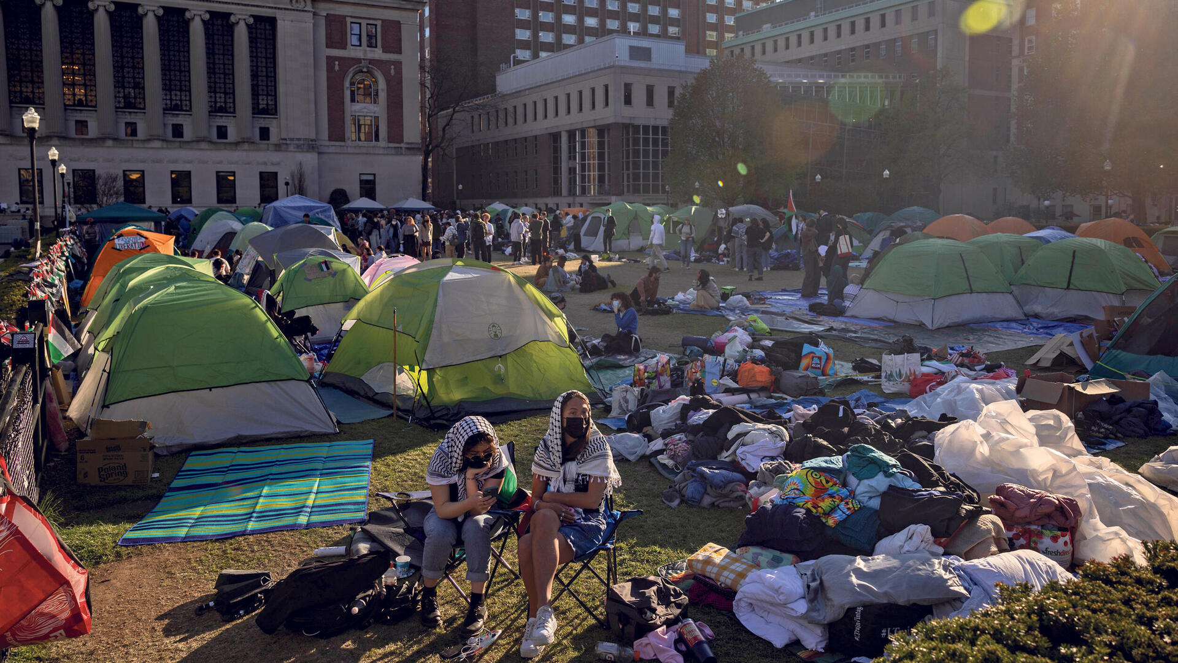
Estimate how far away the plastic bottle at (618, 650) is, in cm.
460.2
